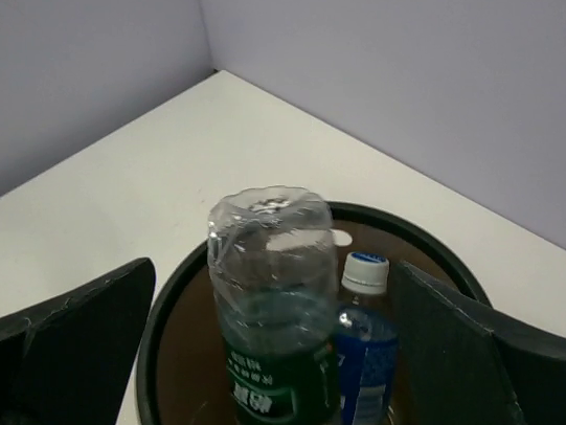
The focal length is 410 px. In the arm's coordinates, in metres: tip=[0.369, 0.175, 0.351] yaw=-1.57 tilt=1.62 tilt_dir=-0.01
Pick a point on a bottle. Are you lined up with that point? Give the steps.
Bottle: pixel (272, 250)
Going straight down, the gripper lands at: (294, 369)
Gap right in the image ≈ -0.006 m
Gap up in the image ≈ 0.041 m
Image right, in the arm's axes = (cos(yaw), sin(yaw)) = (cos(-1.57), sin(-1.57)) = (0.001, -1.000)
Image up, in the arm's axes = (-sin(yaw), cos(yaw)) = (1.000, 0.001)
Move = gap right * image right + gap up * image up = -0.006 * (0.001, -1.000) + 0.041 * (1.000, 0.001) = (0.041, 0.006) m
New position = tip + move = (0.369, 0.175) + (0.041, 0.006) = (0.410, 0.181) m
Distance to move = sqrt(0.041^2 + 0.006^2) = 0.041 m
Lined up (within 0.02 m)? 0.041 >= 0.02, so no
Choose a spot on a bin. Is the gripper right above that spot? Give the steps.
Bin: pixel (186, 407)
Going straight down, the gripper lands at: (294, 369)
Gap right in the image ≈ -0.066 m
Gap up in the image ≈ -0.008 m
Image right, in the arm's axes = (cos(yaw), sin(yaw)) = (cos(-1.57), sin(-1.57)) = (0.001, -1.000)
Image up, in the arm's axes = (-sin(yaw), cos(yaw)) = (1.000, 0.001)
Move = gap right * image right + gap up * image up = -0.066 * (0.001, -1.000) + (-0.008) * (1.000, 0.001) = (-0.008, 0.066) m
New position = tip + move = (0.369, 0.175) + (-0.008, 0.066) = (0.361, 0.241) m
Distance to move = sqrt((-0.008)^2 + 0.066^2) = 0.066 m
Lined up (within 0.02 m)? 0.066 >= 0.02, so no
